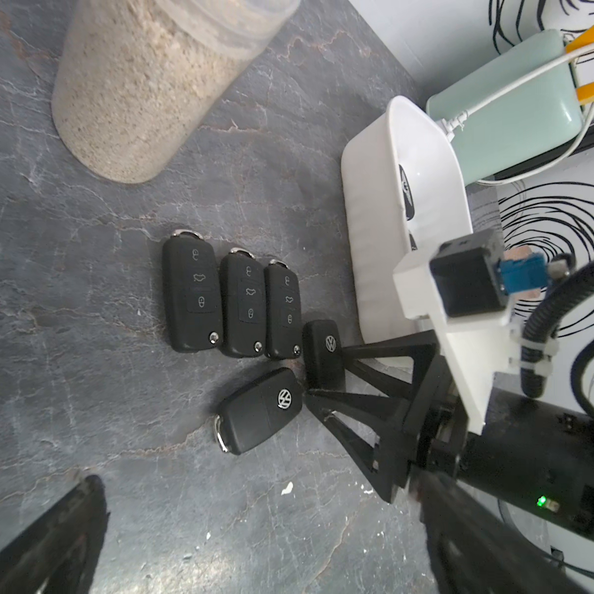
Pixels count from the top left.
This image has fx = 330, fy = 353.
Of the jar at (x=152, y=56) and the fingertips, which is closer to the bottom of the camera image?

The fingertips

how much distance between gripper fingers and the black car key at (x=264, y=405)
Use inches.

4.6 inches

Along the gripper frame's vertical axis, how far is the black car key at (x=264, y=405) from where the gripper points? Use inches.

Down 2.5 inches

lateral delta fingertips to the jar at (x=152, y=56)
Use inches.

Left 1.5 inches

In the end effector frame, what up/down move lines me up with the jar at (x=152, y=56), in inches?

Up 4.2 inches

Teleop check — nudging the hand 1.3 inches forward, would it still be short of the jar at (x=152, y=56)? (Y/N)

Y

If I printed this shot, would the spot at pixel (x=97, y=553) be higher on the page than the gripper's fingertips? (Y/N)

N

